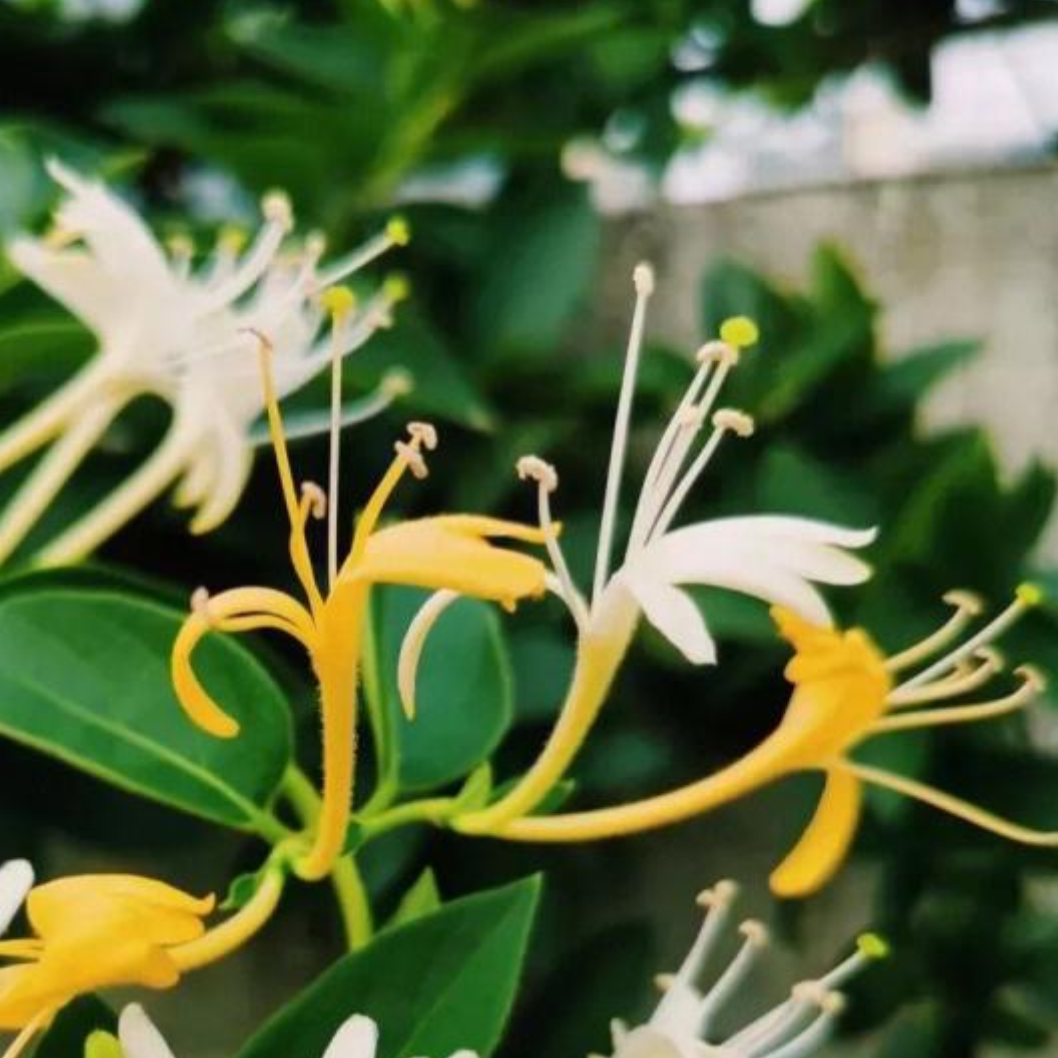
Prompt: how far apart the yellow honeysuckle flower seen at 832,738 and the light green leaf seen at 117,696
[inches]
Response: 2.8 inches

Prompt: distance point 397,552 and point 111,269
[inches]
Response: 3.7 inches

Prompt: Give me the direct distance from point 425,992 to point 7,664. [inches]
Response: 2.1 inches

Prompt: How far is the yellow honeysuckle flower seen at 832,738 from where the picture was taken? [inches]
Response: 8.5 inches

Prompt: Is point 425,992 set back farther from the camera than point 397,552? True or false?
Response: true

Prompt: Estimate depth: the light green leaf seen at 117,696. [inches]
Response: 9.6 inches

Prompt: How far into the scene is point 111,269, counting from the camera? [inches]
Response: 10.8 inches

